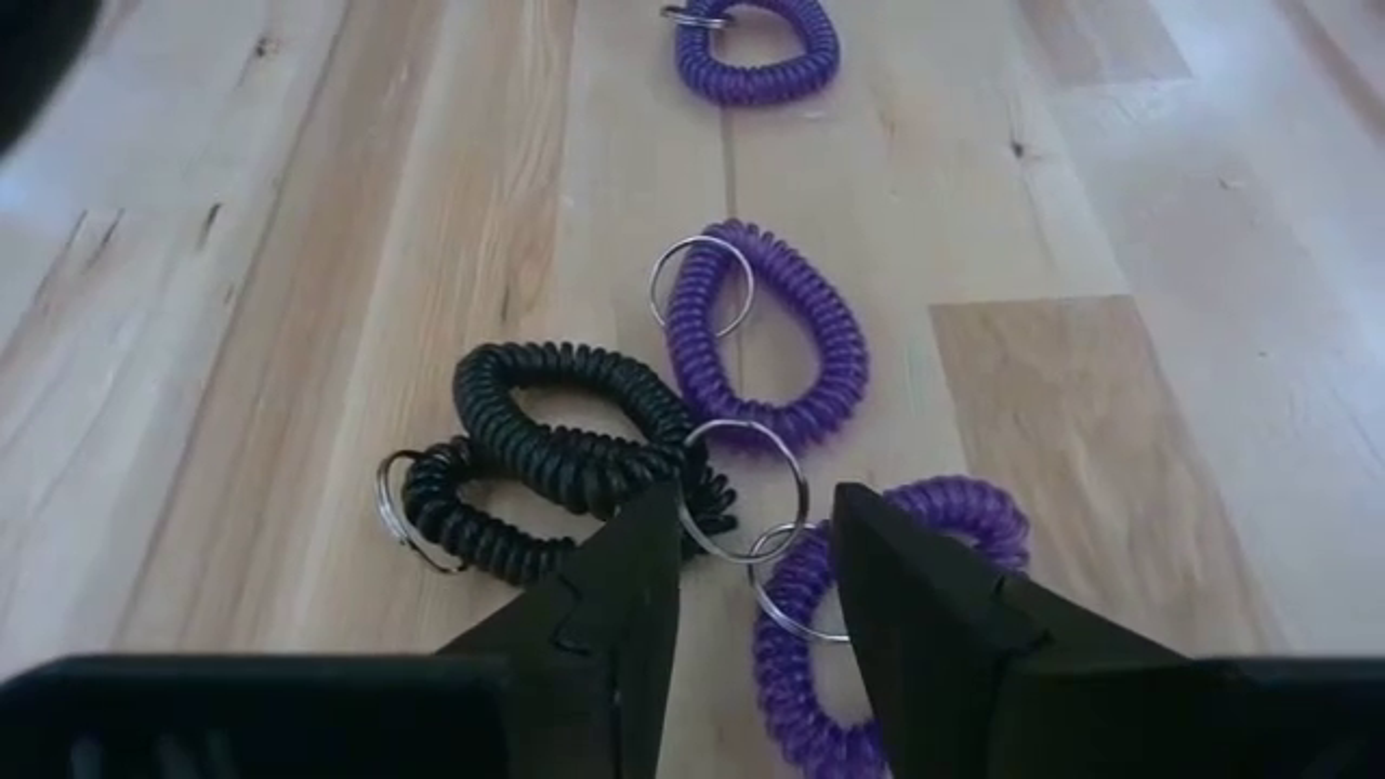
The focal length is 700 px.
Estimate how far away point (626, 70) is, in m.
0.207
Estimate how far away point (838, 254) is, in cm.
16.7
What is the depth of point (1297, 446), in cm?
13.7
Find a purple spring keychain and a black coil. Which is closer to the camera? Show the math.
Purple spring keychain: pixel (762, 85), depth ≈ 19.0 cm
Black coil: pixel (589, 468), depth ≈ 12.0 cm
Depths: 12.0 < 19.0
Closer: black coil
